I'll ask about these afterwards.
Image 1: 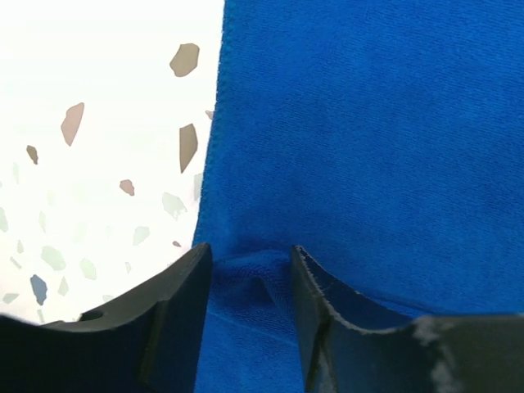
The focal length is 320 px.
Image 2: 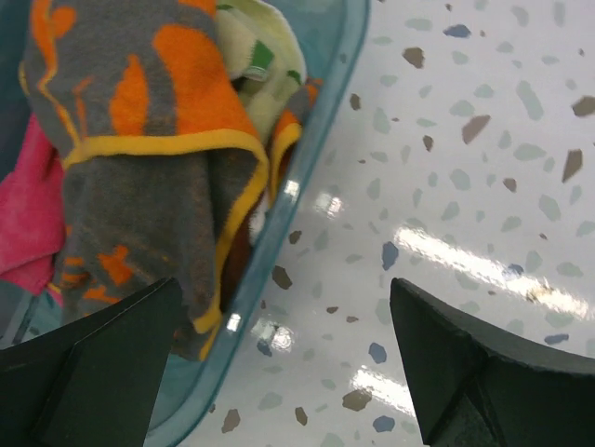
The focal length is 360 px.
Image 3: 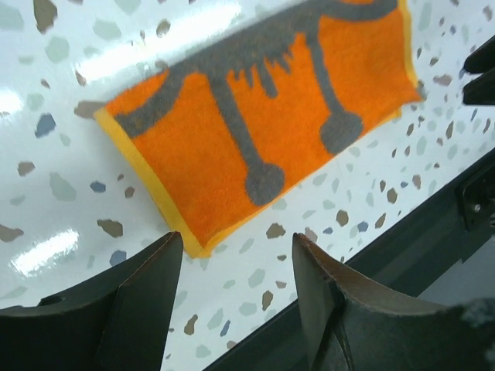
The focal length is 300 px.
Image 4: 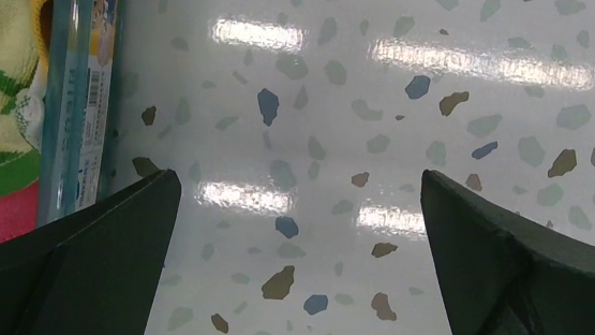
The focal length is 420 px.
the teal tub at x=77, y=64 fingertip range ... 10.6 cm
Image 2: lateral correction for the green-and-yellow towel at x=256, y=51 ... Left
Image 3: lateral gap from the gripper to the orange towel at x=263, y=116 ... Right: 1.7 cm
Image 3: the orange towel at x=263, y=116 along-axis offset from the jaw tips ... 11.4 cm
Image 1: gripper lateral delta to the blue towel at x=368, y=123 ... Right: 5.6 cm
